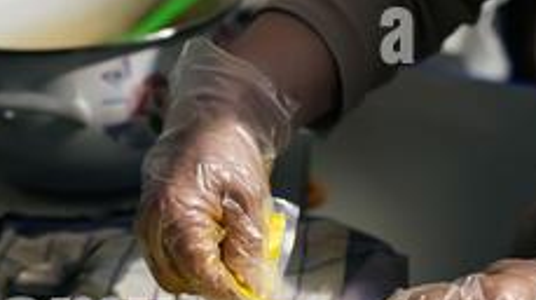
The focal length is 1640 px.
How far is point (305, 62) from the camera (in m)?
1.076
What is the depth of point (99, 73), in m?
1.099
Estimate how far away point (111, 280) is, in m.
1.035
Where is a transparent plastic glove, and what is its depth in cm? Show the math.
Position in the image: (214, 176)
Edge pixels: (200, 294), (225, 52)
Apparent size = √((225 - 200)² + (294 - 52)²) = 243 px
Actual size ≈ 14.7 cm
Depth = focal length · actual size / apparent size = 1640 · 14.7 / 243 = 99.2 cm
